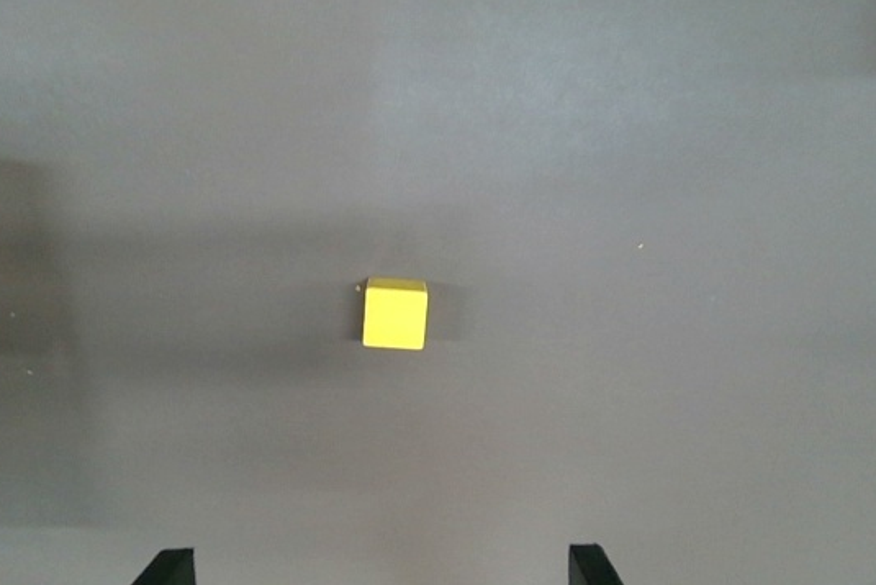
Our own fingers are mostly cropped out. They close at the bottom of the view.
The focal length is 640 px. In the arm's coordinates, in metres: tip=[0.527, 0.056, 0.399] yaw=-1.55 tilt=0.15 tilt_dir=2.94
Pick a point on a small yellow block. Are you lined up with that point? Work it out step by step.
Small yellow block: at (397, 300)
Where the gripper would land: (421, 286)
Offset right in the image ≈ -0.019 m
Offset up in the image ≈ -0.009 m
Image right, in the arm's axes = (cos(yaw), sin(yaw)) = (cos(-1.55), sin(-1.55)) = (0.021, -1.000)
Image up, in the arm's axes = (-sin(yaw), cos(yaw)) = (1.000, 0.021)
Move = offset right * image right + offset up * image up = -0.019 * (0.021, -1.000) + (-0.009) * (1.000, 0.021) = (-0.009, 0.019) m
Goal = tip + move = (0.527, 0.056) + (-0.009, 0.019) = (0.518, 0.075) m
Distance to move = sqrt((-0.009)^2 + 0.019^2) = 0.021 m
Lined up (within 0.02 m)? 0.021 >= 0.02, so no
